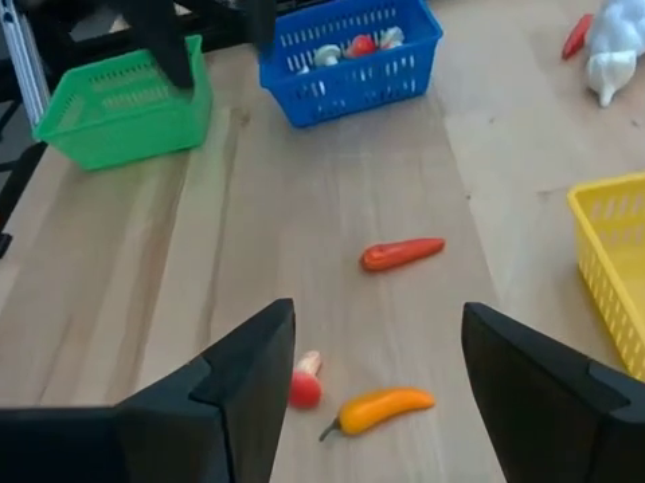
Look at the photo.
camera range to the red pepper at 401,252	0.284 metres
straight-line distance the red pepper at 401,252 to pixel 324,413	0.110 metres
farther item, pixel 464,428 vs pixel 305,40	pixel 305,40
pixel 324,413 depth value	0.243 metres
